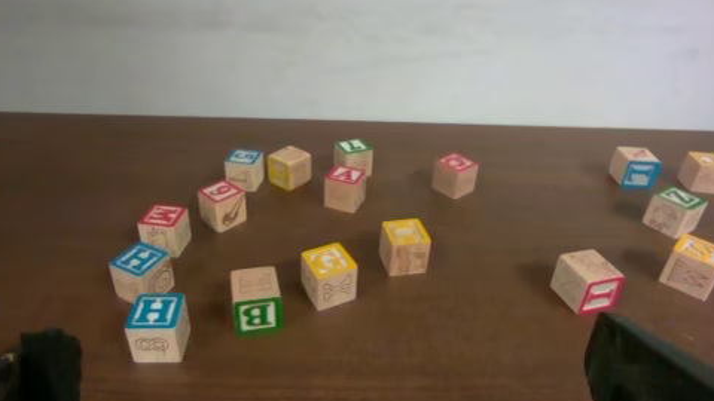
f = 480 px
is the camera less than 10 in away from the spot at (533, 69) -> no
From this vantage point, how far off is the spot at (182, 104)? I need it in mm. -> 607
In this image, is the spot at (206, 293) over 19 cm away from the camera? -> yes
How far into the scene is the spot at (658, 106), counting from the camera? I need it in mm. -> 624
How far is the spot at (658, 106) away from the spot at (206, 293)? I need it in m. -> 0.589
